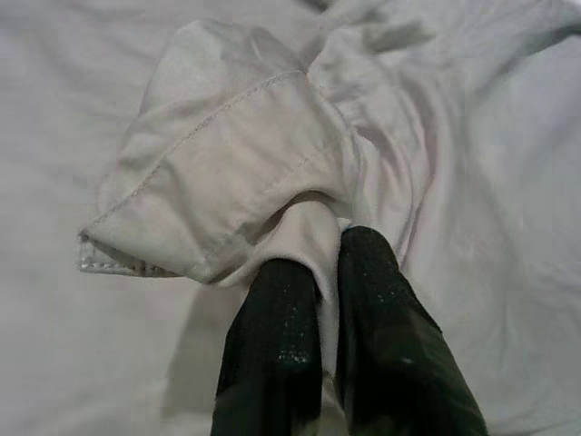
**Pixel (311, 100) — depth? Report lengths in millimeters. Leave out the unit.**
118

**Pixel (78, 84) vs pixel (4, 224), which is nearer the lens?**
pixel (4, 224)

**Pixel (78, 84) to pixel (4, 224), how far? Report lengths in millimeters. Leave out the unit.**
111

